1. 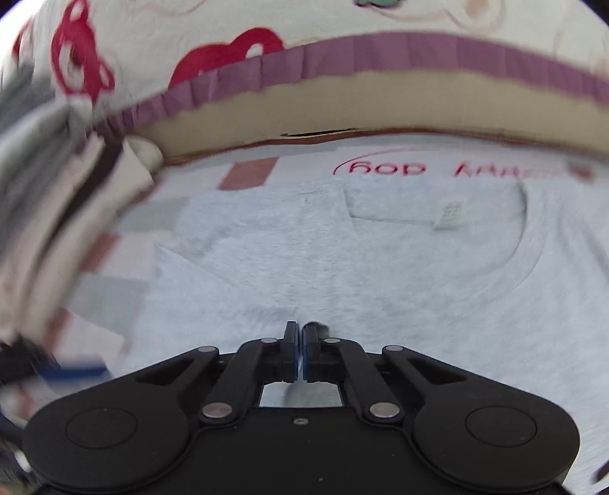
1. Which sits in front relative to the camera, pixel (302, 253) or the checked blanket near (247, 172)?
Pixel (302, 253)
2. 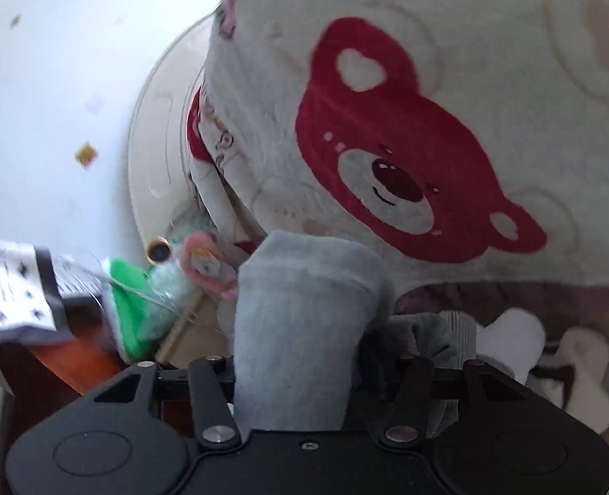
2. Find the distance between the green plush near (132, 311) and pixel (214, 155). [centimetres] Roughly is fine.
38 centimeters
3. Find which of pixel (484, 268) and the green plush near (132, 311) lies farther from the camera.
The green plush near (132, 311)
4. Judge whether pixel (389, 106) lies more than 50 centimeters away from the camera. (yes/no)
No
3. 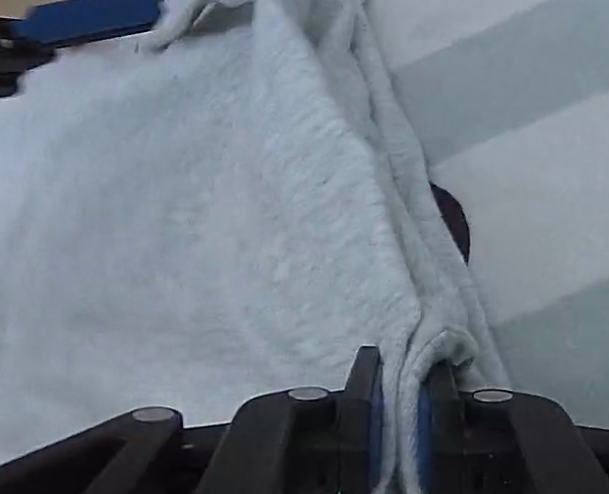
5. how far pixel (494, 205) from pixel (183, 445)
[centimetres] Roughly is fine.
15 centimeters
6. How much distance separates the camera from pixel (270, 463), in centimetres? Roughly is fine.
8 centimeters
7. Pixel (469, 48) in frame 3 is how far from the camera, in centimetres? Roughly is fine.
27 centimeters
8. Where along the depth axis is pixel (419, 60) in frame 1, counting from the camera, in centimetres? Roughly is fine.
24 centimeters
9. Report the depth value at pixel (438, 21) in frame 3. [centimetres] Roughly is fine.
30 centimeters
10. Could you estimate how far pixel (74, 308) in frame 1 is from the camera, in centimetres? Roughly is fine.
29 centimeters
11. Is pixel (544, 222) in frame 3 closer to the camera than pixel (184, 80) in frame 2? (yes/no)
Yes
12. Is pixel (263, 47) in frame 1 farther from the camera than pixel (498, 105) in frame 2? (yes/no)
Yes
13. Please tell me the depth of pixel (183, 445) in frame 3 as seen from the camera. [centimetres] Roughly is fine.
9 centimeters
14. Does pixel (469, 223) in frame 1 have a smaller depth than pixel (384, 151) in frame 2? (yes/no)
Yes
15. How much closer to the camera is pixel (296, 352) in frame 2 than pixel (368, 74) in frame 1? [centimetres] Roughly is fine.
18 centimeters
